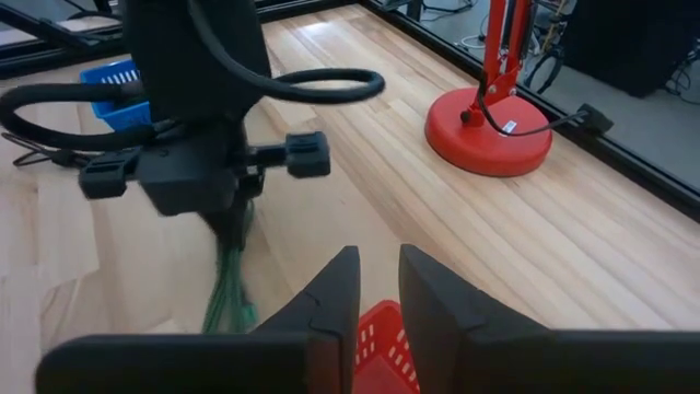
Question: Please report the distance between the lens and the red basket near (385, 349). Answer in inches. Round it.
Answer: The depth is 10in.

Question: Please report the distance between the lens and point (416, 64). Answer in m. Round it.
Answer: About 0.56m.

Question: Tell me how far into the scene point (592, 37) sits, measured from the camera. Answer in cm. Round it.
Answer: Roughly 211cm from the viewpoint.

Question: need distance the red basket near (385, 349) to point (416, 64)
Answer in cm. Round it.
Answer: ~46cm

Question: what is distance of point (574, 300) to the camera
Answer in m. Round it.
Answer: 0.30m.

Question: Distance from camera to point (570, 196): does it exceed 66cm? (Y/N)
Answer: N

